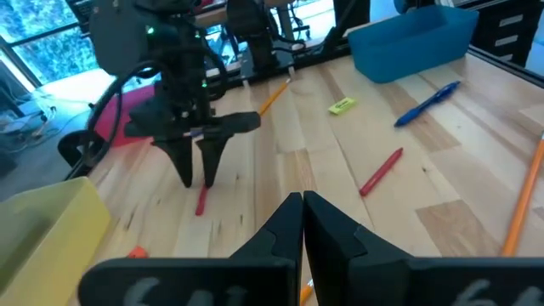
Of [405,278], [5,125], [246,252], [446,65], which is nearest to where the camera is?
[405,278]

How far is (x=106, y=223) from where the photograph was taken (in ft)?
1.226

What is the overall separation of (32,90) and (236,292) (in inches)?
206.99

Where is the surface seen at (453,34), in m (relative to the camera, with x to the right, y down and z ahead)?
(0.288, -0.196, 0.439)

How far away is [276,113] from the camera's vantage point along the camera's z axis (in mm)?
494

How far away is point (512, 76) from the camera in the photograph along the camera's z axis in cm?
39.2

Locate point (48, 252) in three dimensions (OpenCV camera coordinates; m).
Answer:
(-0.231, 0.099, 0.278)

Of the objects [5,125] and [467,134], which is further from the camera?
[5,125]

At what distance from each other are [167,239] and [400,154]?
29.8 cm

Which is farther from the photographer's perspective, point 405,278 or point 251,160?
point 251,160

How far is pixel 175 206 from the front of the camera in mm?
370

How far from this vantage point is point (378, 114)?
0.410 meters

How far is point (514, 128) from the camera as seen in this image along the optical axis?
314 millimetres

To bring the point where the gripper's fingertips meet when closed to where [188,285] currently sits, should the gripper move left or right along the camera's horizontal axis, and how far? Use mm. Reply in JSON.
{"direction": "left", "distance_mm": 21}

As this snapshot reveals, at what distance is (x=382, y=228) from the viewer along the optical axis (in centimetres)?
26.0

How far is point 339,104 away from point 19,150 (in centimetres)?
376.8

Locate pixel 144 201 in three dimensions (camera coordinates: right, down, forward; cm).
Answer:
(-18.9, 6.6, 39.7)

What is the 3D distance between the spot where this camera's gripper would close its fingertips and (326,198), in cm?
20.8

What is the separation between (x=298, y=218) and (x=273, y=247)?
1.9cm

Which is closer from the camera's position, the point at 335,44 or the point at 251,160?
the point at 251,160

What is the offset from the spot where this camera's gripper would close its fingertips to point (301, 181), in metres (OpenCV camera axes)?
(0.023, 0.013, 0.234)

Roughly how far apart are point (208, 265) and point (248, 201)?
0.310m

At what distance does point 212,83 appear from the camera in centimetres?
66.0

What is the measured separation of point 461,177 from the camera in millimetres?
282

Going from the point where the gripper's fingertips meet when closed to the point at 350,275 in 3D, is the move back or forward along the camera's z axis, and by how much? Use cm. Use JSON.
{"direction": "back", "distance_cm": 5.4}

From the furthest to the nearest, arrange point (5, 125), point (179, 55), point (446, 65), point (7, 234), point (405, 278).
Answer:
point (5, 125) > point (446, 65) > point (7, 234) > point (179, 55) > point (405, 278)

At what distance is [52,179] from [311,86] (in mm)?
2591
